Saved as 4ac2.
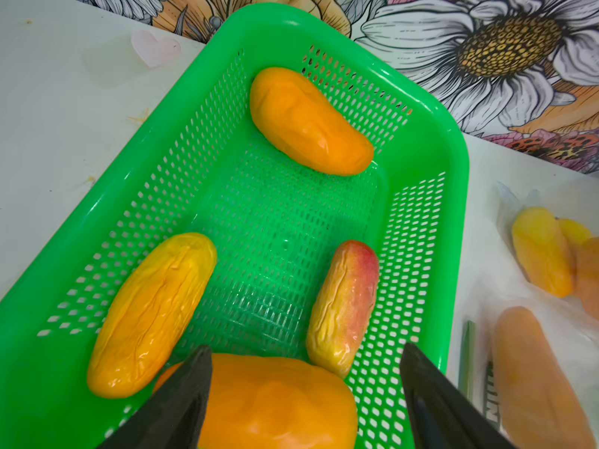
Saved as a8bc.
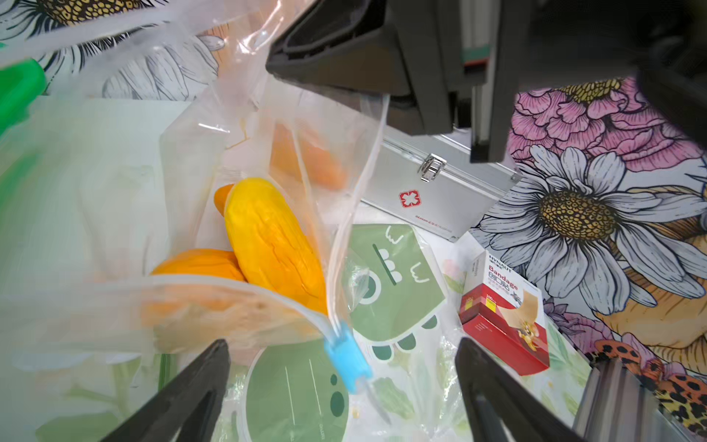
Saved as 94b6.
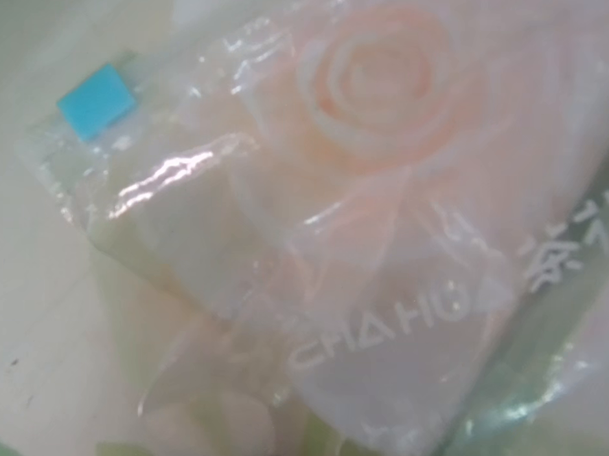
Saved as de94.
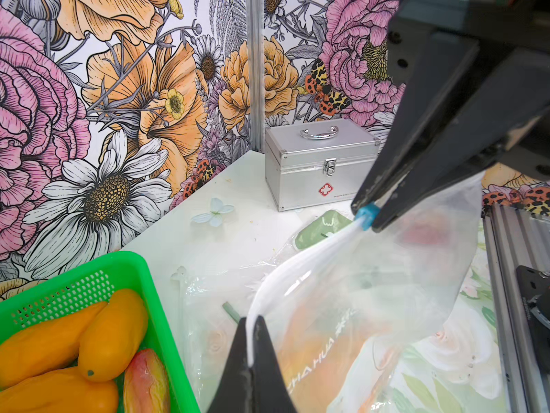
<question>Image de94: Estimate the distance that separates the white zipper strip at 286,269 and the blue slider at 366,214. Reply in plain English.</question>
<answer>Approximately 5.2 centimetres.</answer>
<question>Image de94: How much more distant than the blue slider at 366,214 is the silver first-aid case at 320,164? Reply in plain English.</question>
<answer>About 45.1 centimetres.</answer>
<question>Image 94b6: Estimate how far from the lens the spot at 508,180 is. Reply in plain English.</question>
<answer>Roughly 9.8 centimetres from the viewpoint.</answer>
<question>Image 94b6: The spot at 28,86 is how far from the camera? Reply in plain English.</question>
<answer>Close to 9.0 centimetres.</answer>
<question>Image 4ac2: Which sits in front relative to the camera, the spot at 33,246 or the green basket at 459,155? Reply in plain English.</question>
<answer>Pretty sure it's the spot at 33,246.</answer>
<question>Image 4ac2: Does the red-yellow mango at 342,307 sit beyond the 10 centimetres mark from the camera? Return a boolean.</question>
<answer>True</answer>
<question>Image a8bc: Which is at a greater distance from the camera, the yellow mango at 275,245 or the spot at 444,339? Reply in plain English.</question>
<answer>I think the spot at 444,339.</answer>
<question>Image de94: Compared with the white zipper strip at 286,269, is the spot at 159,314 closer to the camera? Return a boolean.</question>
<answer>False</answer>
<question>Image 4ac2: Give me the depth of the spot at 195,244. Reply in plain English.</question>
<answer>About 21.7 centimetres.</answer>
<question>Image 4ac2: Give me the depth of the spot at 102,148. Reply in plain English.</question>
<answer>About 25.3 centimetres.</answer>
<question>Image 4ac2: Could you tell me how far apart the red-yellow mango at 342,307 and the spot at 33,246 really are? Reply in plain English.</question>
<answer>Around 26.5 centimetres, point to point.</answer>
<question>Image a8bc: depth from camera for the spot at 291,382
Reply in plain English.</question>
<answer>24.8 centimetres or so.</answer>
